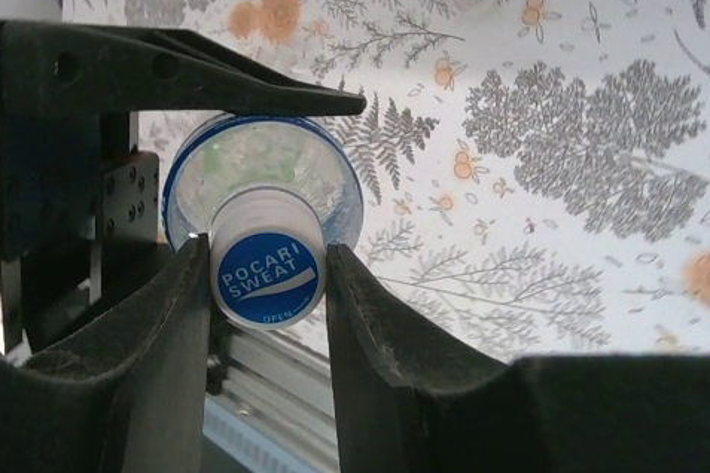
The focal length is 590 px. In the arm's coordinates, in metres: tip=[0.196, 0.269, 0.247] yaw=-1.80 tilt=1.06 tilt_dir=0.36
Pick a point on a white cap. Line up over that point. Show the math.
White cap: at (267, 246)
Going straight down, the gripper lands at: (271, 252)
Gap right in the image ~ 0.010 m
Gap up in the image ~ 0.004 m
Image right, in the arm's axes = (cos(yaw), sin(yaw)) = (cos(-1.80), sin(-1.80)) = (-0.227, -0.974)
Image up, in the arm's axes = (-sin(yaw), cos(yaw)) = (0.974, -0.227)
Move = gap right * image right + gap up * image up = 0.010 * (-0.227, -0.974) + 0.004 * (0.974, -0.227) = (0.002, -0.011) m
Goal = tip + move = (0.196, 0.269) + (0.002, -0.011) = (0.198, 0.258) m
Length of the move = sqrt(0.002**2 + (-0.011)**2) = 0.011 m
Lined up before the move (within 0.02 m)? 0.011 < 0.02, so yes
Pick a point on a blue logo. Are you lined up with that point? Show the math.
Blue logo: at (267, 275)
Going straight down, the gripper lands at: (271, 252)
Gap right in the image ~ 0.010 m
Gap up in the image ~ -0.002 m
Image right, in the arm's axes = (cos(yaw), sin(yaw)) = (cos(-1.80), sin(-1.80)) = (-0.227, -0.974)
Image up, in the arm's axes = (-sin(yaw), cos(yaw)) = (0.974, -0.227)
Move = gap right * image right + gap up * image up = 0.010 * (-0.227, -0.974) + (-0.002) * (0.974, -0.227) = (-0.004, -0.009) m
Goal = tip + move = (0.196, 0.269) + (-0.004, -0.009) = (0.192, 0.260) m
Length of the move = sqrt((-0.004)**2 + (-0.009)**2) = 0.010 m
Lined up (within 0.02 m)? 0.010 < 0.02, so yes
